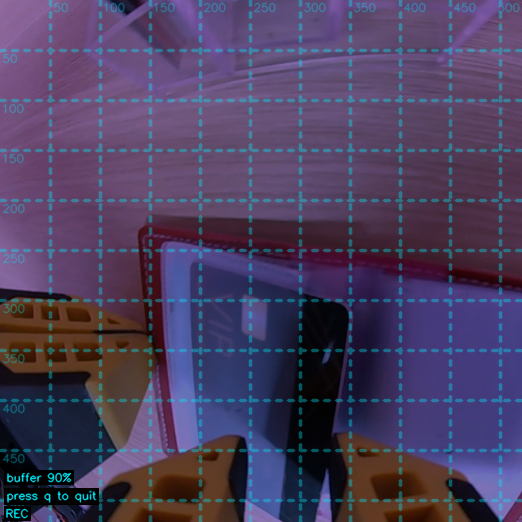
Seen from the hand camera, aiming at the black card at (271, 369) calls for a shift up.
